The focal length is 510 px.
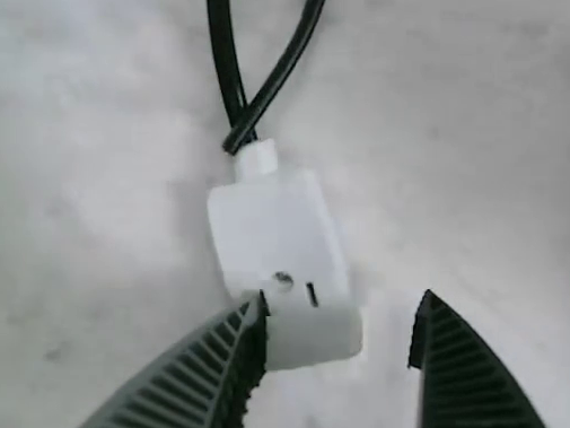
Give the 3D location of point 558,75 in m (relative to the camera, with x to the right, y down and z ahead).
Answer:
(0.059, -0.030, 0.112)

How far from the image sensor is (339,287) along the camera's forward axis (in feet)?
0.38

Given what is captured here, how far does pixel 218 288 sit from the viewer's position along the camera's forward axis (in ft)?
0.44

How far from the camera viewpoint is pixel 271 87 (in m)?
0.11

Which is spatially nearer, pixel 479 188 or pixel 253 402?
pixel 479 188

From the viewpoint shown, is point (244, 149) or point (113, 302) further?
point (113, 302)

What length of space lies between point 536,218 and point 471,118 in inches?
1.28

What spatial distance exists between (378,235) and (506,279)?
0.121 ft

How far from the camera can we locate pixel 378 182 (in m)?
0.12

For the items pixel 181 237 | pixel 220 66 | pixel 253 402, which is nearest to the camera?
pixel 220 66

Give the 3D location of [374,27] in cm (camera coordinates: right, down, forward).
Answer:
(1.8, -3.9, 10.6)

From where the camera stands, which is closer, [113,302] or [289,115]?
[289,115]

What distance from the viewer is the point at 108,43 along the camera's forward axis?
0.11 meters

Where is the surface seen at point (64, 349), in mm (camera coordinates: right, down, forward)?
(-60, 37, 142)

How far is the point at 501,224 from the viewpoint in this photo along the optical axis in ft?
0.42

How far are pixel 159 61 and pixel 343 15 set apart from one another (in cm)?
3.9

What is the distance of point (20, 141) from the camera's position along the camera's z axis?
0.12 m

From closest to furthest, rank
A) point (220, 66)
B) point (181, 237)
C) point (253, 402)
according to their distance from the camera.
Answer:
point (220, 66) < point (181, 237) < point (253, 402)

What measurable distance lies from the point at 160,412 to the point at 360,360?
72mm

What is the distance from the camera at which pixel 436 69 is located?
0.11 meters

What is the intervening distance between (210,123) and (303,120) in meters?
0.02

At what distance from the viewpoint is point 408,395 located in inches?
6.00

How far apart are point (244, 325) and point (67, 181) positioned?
0.174 ft
